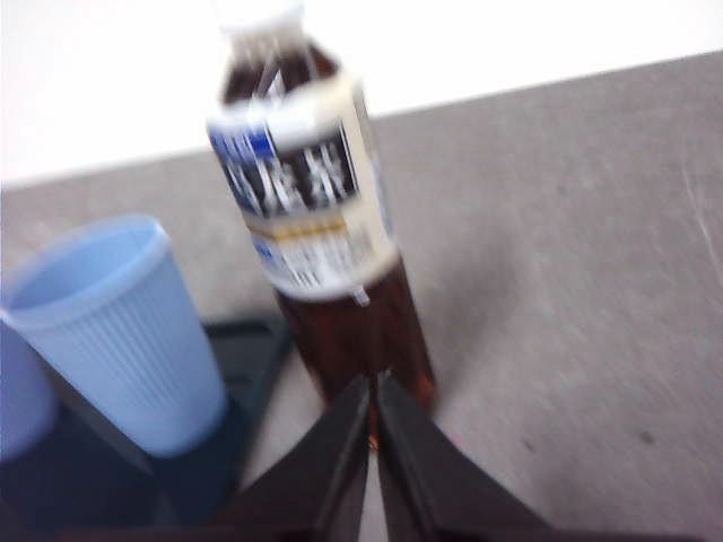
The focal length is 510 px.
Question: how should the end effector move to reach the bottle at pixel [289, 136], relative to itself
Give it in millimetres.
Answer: 29 mm to the left / 51 mm up / 82 mm forward

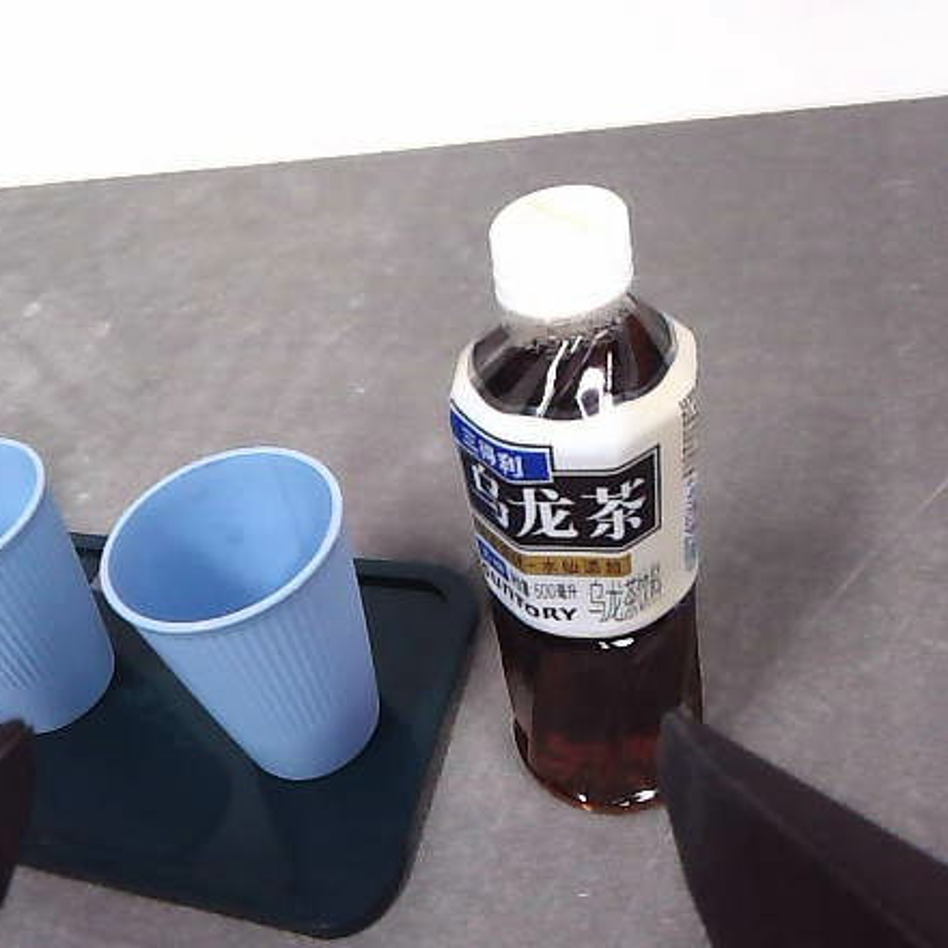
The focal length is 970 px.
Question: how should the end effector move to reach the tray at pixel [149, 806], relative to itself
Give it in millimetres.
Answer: 76 mm to the left / 168 mm down / 203 mm forward

